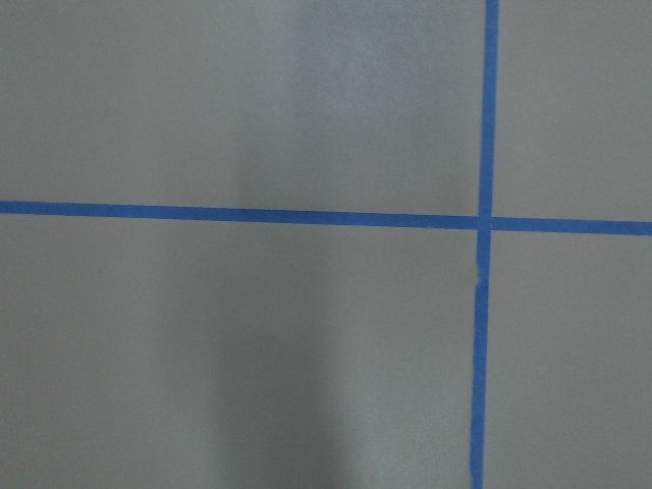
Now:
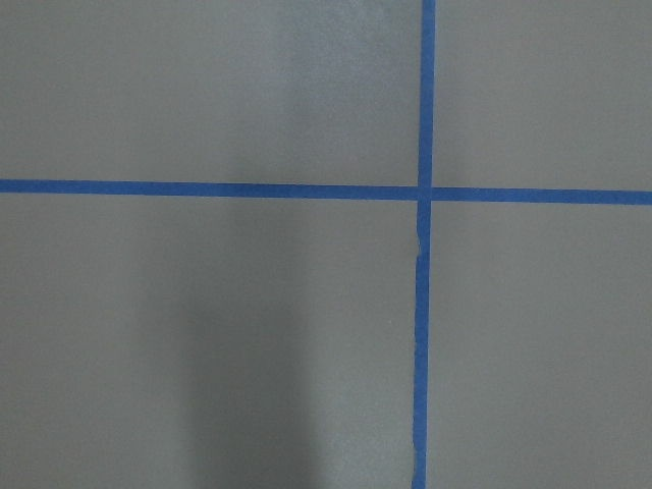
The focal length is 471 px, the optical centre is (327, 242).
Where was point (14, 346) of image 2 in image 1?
[82, 363]
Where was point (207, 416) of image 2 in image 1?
[266, 436]
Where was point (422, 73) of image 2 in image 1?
[484, 105]
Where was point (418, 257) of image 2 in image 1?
[477, 285]
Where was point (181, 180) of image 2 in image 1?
[246, 205]
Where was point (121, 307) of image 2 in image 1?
[186, 327]
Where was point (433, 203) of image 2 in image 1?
[493, 233]
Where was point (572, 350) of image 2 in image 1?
[629, 382]
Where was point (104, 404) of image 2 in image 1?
[167, 422]
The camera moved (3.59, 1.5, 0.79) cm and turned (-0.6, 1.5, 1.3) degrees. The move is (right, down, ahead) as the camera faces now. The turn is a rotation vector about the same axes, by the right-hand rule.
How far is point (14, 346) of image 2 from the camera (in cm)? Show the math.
Same point in image 1: (82, 363)
Lens distortion: small
With the camera's turn undone = (82, 363) rotated by (0.6, -1.5, -1.3) degrees = (70, 365)
Disparity in x = 70 - 14 = 56 px
Pixels from centre = 70 - 327 = -257 px
Depth = (focal length · move right - pixels from centre · move ahead) / disparity = (471 · 3.59 - (-257) · 0.79) / 56 = (1690.89 - (-203.03)) / 56 = 1893.92 / 56 = 33.8 cm
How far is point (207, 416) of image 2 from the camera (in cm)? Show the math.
Same point in image 1: (266, 436)
Lens distortion: small
With the camera's turn undone = (266, 436) rotated by (0.6, -1.5, -1.3) degrees = (258, 432)
Disparity in x = 258 - 207 = 51 px
Pixels from centre = 258 - 327 = -69 px
Depth = (focal length · move right - pixels from centre · move ahead) / disparity = (471 · 3.59 - (-69) · 0.79) / 51 = (1690.89 - (-54.51)) / 51 = 1745.4 / 51 = 34.2 cm
